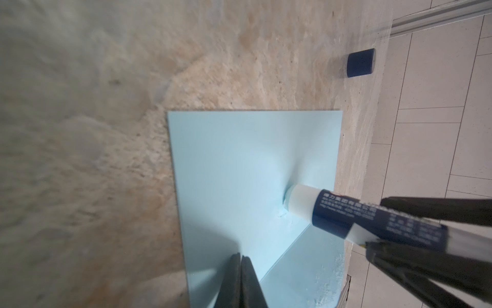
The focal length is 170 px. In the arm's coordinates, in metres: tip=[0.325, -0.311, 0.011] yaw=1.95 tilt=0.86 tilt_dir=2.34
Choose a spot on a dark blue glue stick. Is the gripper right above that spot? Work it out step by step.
Dark blue glue stick: at (359, 221)
Going straight down, the gripper lands at: (231, 260)
Error right in the image ≈ 0.052 m
Error up in the image ≈ 0.019 m
Image right, in the arm's axes = (cos(yaw), sin(yaw)) = (cos(1.95), sin(1.95)) = (-0.370, 0.929)
Image up, in the arm's axes = (-sin(yaw), cos(yaw)) = (-0.929, -0.370)
Move = error right × image right + error up × image up = 0.052 × (-0.370, 0.929) + 0.019 × (-0.929, -0.370) = (-0.037, 0.041) m
Goal = tip + move = (0.325, -0.311) + (-0.037, 0.041) = (0.288, -0.270) m
Length of the move = √((-0.037)² + 0.041²) = 0.055 m
Lined up (within 0.02 m)? 0.055 ≥ 0.02, so no
